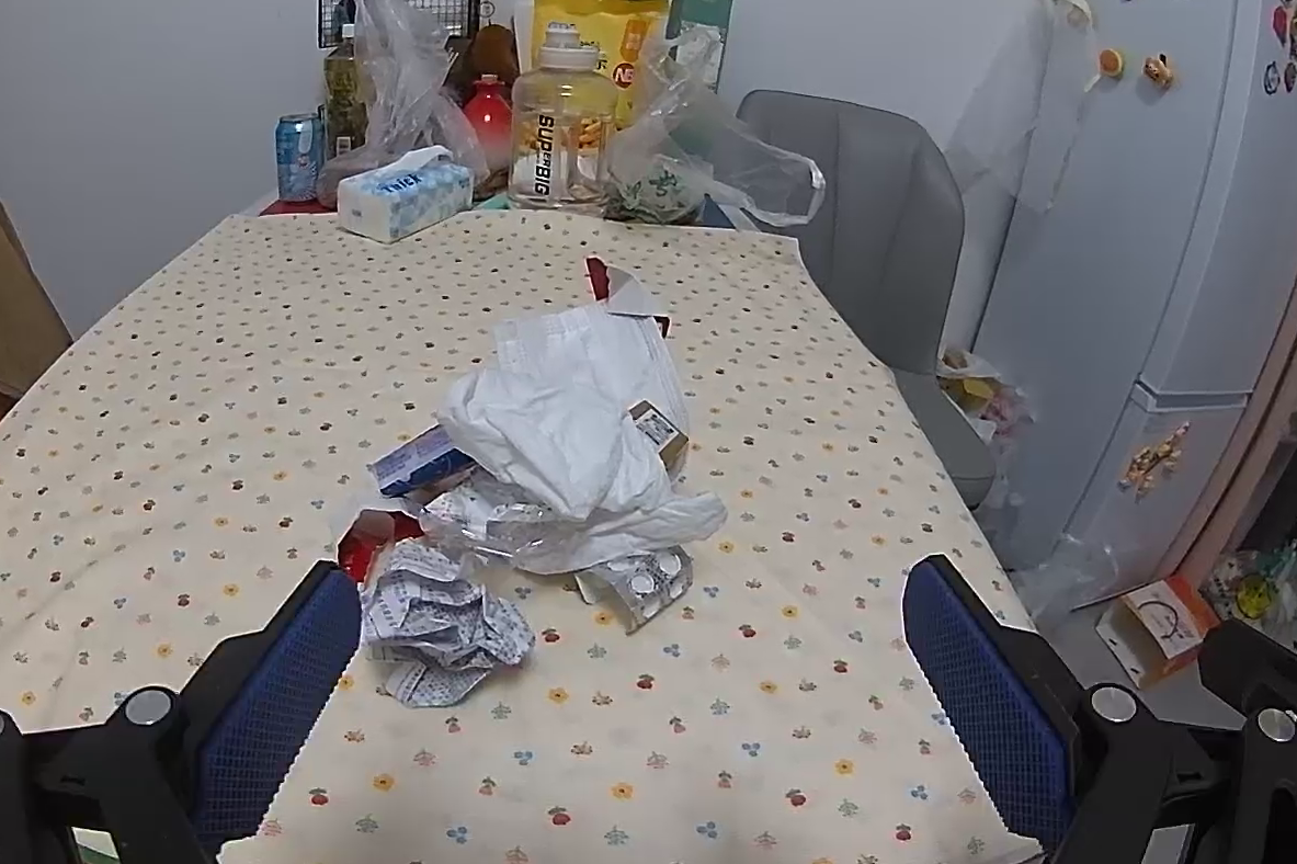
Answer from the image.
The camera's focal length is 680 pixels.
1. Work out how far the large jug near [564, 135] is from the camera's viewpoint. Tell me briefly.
Roughly 70.7 cm from the viewpoint.
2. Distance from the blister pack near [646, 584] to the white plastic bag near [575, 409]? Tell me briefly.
Best guess: 8.3 cm.
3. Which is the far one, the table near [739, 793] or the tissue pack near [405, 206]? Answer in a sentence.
The tissue pack is further away.
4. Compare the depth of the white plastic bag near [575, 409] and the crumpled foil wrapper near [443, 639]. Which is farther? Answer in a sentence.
The white plastic bag, it's more distant.
